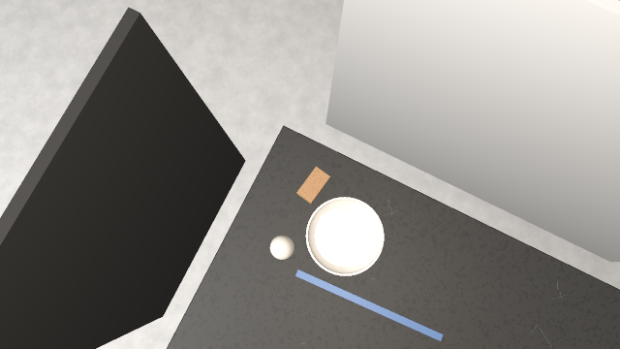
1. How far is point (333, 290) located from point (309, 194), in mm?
174
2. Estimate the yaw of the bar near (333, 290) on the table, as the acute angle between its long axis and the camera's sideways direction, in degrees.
24
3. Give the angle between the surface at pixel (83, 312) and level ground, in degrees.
90
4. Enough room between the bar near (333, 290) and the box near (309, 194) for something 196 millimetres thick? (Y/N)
N.
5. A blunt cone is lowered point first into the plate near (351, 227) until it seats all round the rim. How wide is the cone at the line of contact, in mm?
133
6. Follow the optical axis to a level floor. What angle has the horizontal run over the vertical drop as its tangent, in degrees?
9
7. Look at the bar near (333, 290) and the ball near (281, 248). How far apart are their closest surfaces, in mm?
28
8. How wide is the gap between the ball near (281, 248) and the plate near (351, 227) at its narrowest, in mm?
23
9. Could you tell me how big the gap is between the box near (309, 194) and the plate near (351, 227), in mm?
13
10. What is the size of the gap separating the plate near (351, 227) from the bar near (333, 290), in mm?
18
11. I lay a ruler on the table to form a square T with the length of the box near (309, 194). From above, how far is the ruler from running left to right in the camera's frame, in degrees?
34
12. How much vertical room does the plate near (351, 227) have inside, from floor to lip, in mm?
9
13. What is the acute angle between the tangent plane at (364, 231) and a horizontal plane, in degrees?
0
